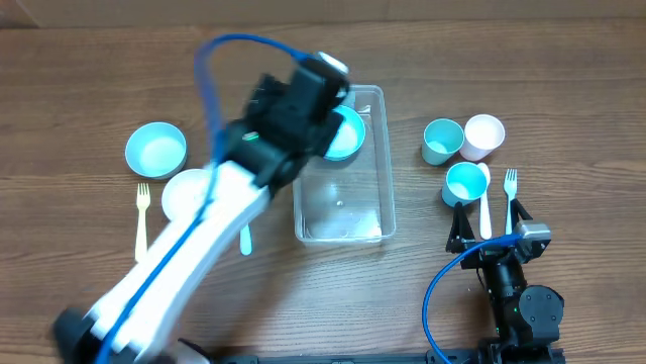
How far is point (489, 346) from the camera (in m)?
0.678
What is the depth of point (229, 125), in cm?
48.7
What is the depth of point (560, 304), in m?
0.593
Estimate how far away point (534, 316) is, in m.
0.587
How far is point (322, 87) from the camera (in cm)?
49.7
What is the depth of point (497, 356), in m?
0.647
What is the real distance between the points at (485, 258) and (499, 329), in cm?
10.4
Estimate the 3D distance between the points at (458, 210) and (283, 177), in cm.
36.4
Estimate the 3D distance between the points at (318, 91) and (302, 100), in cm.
2.1
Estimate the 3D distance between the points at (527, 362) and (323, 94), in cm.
46.1
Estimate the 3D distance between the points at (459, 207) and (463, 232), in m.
0.049
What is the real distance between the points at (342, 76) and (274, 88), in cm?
12.7
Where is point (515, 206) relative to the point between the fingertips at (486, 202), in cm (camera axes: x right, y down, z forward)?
4.8, 0.7, 0.0
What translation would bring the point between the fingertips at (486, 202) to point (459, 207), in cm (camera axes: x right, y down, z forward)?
-4.9, 0.7, -2.2
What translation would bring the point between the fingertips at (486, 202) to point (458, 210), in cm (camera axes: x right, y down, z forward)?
-5.1, 1.2, -2.3
